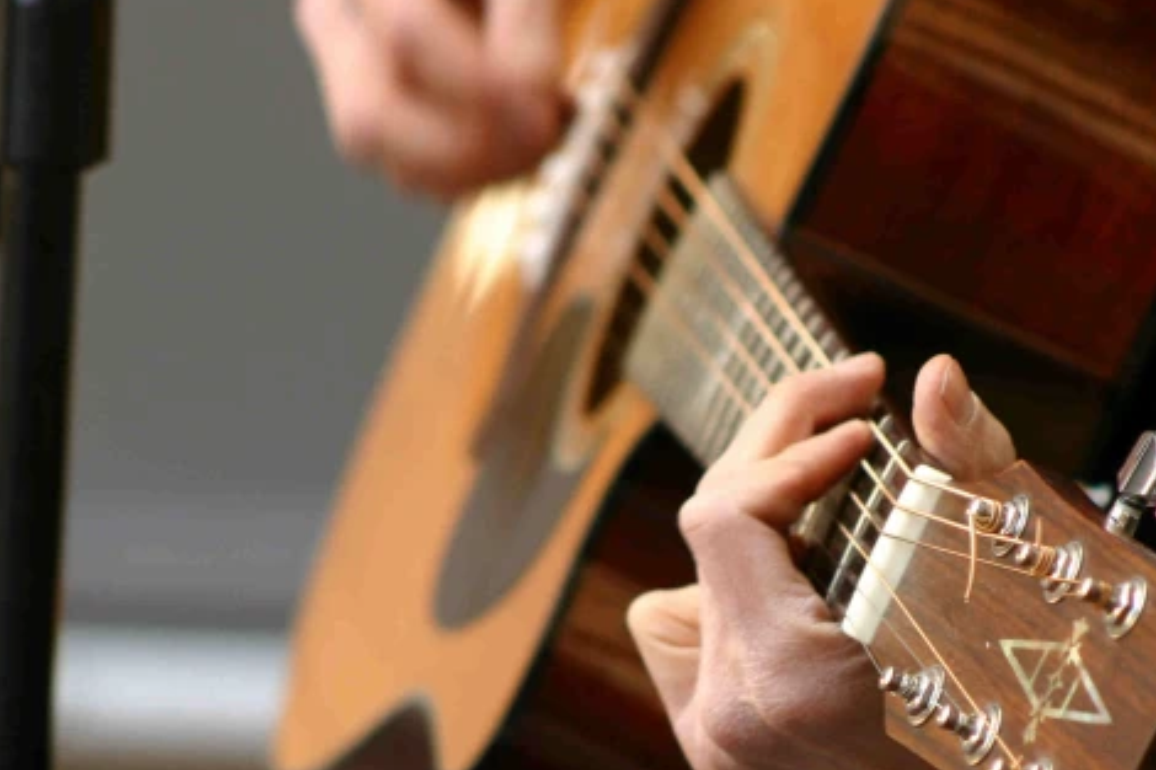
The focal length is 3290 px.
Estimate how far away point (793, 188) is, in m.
0.92
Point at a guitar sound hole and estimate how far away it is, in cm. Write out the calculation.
Pixel: (667, 227)
Endpoints: (584, 407), (739, 79)
Size in pixels = sqrt((739 - 584)^2 + (407 - 79)^2) = 363 px
Physical size ≈ 11.0 cm
Depth = focal length * physical size / size in pixels = 3290 * 11.0 / 363 = 99.7 cm
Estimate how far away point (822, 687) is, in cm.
71.3
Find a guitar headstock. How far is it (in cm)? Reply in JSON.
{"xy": [1061, 665], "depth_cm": 66.1}
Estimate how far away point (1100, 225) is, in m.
0.90
